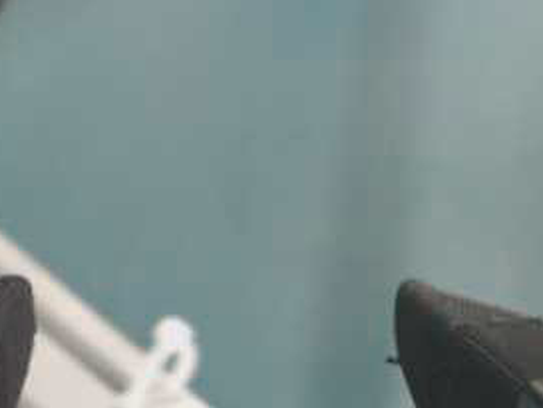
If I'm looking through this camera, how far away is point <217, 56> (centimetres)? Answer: Approx. 56.1 cm
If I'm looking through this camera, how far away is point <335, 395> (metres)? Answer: Approx. 0.450 m
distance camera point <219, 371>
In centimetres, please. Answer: Approx. 44.6 cm
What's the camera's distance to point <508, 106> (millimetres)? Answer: Approx. 577 mm
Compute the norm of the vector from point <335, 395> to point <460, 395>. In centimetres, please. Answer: Approx. 31.3 cm
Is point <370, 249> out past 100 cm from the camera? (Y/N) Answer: N
